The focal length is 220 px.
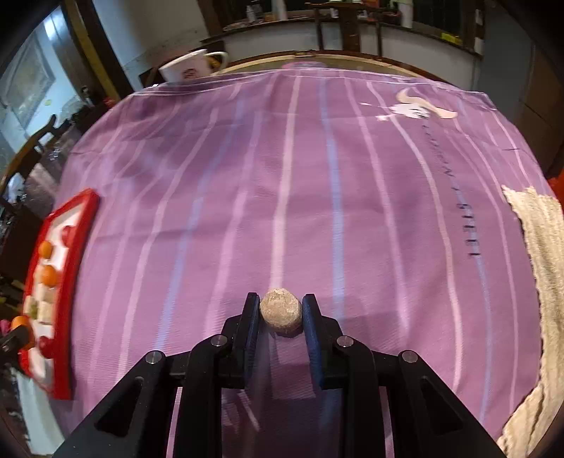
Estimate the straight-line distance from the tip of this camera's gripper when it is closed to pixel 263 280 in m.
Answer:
0.024

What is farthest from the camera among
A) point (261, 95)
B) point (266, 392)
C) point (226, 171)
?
point (261, 95)

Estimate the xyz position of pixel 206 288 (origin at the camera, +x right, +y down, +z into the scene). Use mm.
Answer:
(-54, 34, 152)

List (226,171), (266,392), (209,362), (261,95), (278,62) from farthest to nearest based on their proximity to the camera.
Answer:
(278,62) > (261,95) > (226,171) > (266,392) > (209,362)

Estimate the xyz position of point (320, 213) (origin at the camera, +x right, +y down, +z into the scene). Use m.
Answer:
(0.032, -0.023, 0.166)

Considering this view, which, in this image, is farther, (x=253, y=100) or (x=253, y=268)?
(x=253, y=100)

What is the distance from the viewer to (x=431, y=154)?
0.564 ft

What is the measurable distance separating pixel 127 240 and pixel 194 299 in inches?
4.60

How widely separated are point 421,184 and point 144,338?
0.270m

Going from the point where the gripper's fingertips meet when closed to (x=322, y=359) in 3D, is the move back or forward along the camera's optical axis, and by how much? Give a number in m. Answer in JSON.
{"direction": "back", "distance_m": 0.056}

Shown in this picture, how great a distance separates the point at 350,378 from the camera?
0.060m

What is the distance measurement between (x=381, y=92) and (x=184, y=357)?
1.340 ft

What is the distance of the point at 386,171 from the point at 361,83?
23.9cm

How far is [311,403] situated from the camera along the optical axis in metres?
0.104

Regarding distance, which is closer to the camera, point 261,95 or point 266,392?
point 266,392

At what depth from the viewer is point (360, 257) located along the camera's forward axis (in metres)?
0.144

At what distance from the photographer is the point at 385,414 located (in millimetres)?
89

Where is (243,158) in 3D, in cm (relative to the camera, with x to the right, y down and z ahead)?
(-3.7, -8.6, 21.0)

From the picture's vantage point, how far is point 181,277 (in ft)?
0.524

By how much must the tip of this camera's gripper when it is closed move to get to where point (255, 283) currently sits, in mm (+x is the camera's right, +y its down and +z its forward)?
(-18, -8, 19)

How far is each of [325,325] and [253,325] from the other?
3.3 cm

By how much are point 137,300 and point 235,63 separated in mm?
803

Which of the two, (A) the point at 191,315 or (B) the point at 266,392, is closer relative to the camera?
(B) the point at 266,392

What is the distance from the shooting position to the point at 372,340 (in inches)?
4.57

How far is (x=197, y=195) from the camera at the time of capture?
0.650ft

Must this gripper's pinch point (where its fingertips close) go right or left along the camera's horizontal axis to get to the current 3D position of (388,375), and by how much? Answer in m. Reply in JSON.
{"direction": "right", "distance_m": 0.041}

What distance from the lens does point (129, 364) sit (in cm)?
12.8
